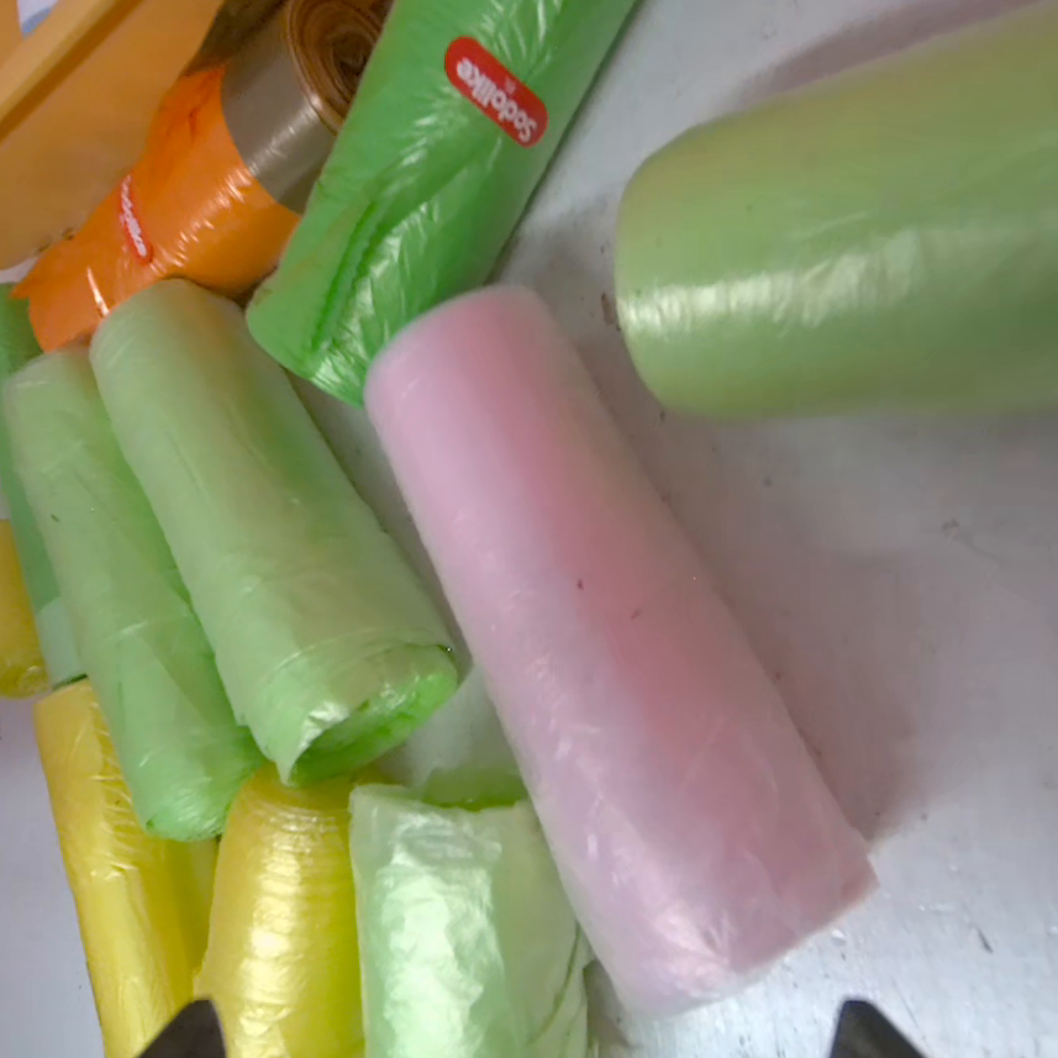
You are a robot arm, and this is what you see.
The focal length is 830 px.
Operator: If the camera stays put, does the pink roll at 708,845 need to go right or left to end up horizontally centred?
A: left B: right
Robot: A
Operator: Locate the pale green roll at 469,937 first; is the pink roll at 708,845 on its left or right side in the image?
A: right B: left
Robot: A
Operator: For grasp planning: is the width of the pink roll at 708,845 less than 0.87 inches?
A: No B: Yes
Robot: A
